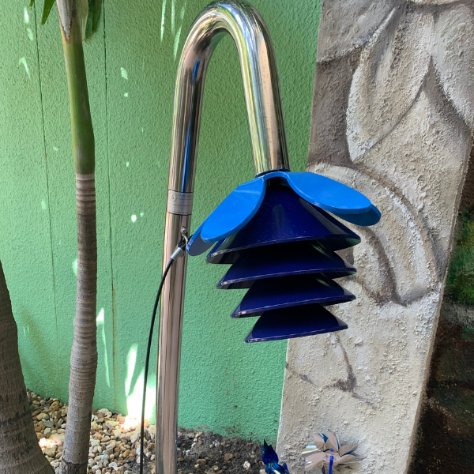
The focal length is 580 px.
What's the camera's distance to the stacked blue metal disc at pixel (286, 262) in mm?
1100 millimeters
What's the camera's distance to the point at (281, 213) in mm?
1098 millimeters
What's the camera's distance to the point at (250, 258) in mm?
1146 millimeters
